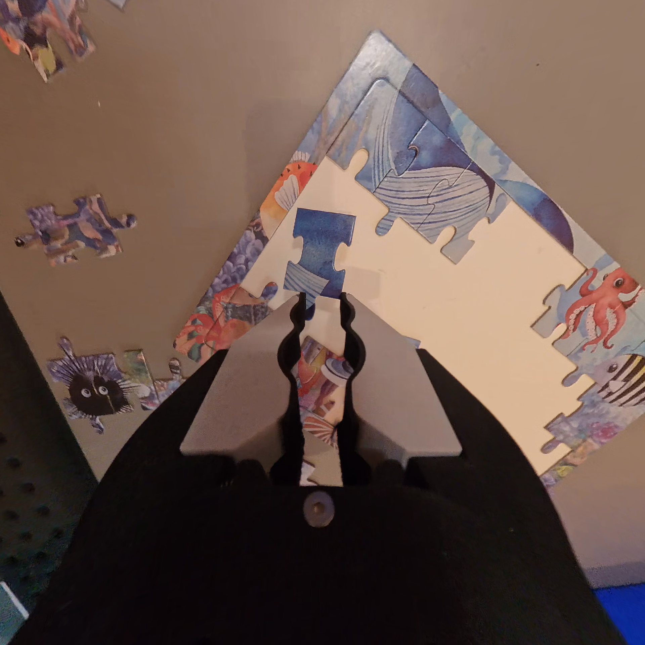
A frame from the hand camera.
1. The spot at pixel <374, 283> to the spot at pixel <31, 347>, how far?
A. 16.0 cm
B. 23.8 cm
B.
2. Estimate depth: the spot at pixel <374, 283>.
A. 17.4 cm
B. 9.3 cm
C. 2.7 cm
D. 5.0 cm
A.
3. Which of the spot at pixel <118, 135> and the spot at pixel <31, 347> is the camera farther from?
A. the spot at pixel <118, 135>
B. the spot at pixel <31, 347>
B.
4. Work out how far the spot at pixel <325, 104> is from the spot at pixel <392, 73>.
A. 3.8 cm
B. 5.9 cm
A.
